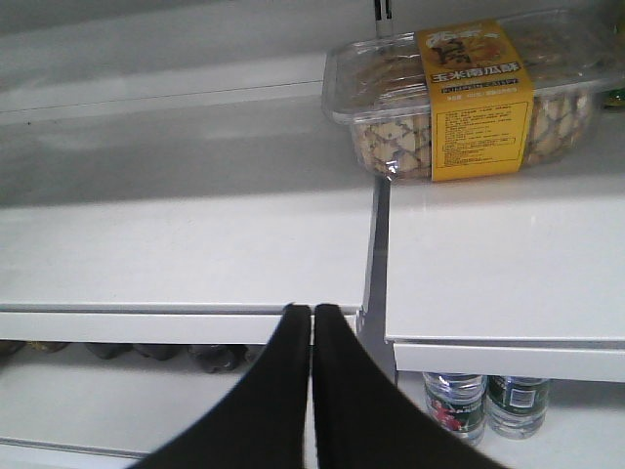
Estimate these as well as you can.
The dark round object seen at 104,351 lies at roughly 27 in from the camera.
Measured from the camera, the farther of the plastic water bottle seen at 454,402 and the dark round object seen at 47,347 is the dark round object.
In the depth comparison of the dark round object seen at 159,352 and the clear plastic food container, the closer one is the clear plastic food container.
